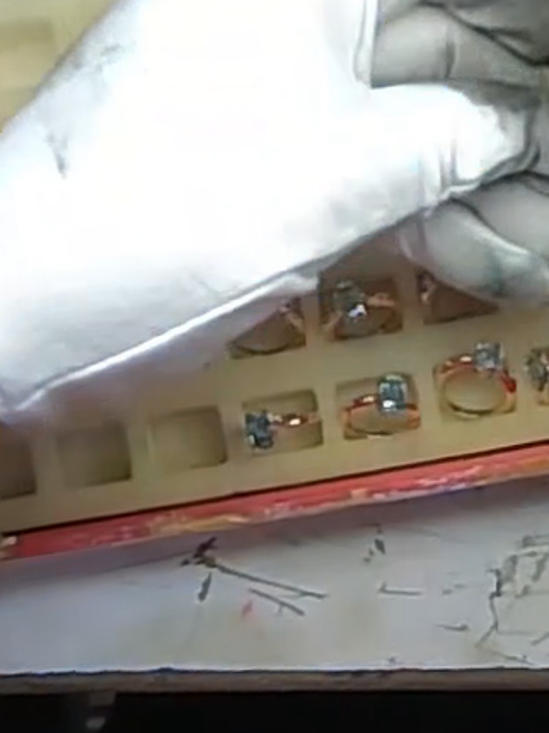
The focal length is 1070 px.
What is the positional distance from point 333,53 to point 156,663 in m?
0.176

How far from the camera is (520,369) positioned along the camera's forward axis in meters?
0.266

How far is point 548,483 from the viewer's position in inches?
11.22

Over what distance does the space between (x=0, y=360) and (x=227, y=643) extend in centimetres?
13.9

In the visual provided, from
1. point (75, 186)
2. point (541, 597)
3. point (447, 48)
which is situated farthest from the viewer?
point (541, 597)

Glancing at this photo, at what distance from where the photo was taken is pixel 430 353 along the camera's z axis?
0.883 feet

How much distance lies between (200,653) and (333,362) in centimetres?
9.0

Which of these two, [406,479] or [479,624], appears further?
[479,624]

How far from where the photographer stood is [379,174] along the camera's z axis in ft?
0.630

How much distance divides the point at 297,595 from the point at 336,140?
0.474 ft

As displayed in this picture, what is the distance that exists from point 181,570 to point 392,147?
0.145 metres

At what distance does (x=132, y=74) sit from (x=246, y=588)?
157mm

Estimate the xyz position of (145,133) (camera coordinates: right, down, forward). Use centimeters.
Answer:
(-2.0, -3.7, 17.5)

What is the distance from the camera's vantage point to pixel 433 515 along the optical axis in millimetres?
288

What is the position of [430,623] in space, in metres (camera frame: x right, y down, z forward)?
(0.043, 0.070, 0.285)

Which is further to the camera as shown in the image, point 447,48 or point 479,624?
point 479,624

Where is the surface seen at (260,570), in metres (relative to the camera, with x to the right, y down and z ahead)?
(-0.004, 0.056, 0.290)

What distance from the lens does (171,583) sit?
11.51 inches

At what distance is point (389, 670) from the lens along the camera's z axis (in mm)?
285

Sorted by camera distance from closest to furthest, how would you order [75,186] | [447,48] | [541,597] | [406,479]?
[75,186] → [447,48] → [406,479] → [541,597]

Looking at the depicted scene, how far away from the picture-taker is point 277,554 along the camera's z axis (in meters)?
0.290

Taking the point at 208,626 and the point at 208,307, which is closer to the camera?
the point at 208,307

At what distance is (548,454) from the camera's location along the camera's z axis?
251 millimetres
